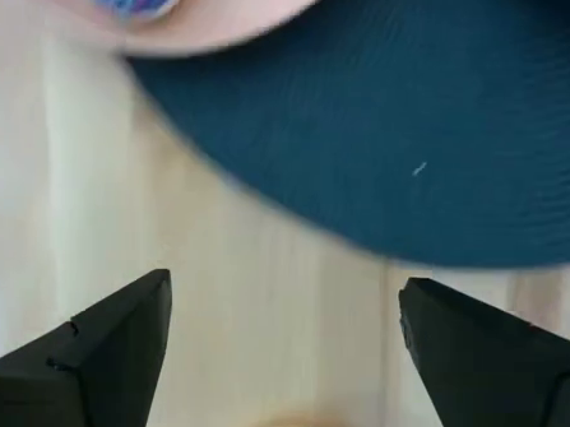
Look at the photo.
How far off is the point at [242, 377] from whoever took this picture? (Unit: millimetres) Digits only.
204
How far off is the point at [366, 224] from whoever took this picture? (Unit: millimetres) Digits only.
193
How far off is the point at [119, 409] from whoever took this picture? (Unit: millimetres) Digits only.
71
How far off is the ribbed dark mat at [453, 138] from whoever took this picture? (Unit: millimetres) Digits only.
189
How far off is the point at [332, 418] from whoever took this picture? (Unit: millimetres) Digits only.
205
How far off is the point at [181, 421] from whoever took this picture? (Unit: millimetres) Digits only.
207
